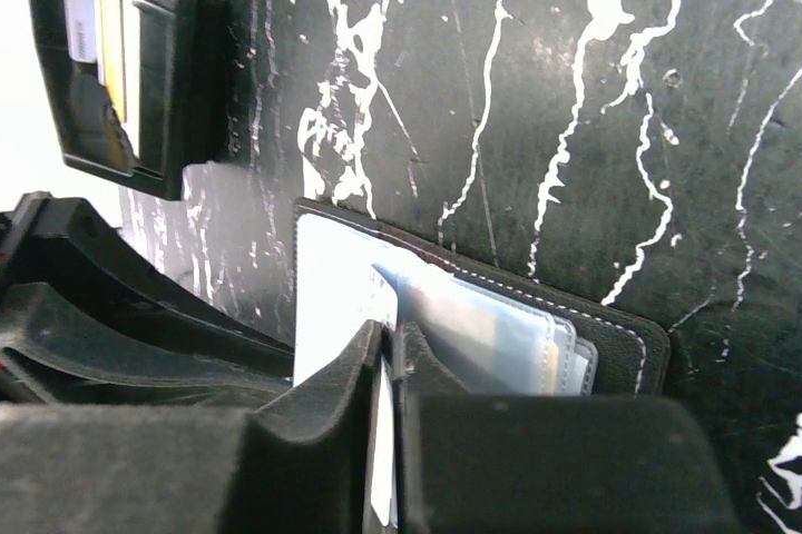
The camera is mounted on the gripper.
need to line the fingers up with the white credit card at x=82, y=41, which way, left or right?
Left
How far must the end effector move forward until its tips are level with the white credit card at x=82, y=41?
252 millimetres
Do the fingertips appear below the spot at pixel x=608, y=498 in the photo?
No
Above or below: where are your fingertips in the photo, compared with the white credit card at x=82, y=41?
Below
